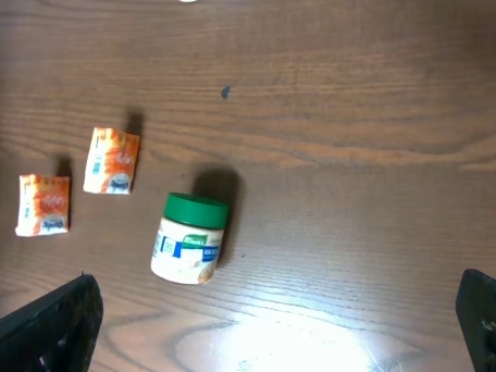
- Which direction, right or left, gets the green-lidded jar over to the packet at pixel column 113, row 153?
- left
- Image-space vertical direction needed to move the green-lidded jar onto the packet: up or down?
- up
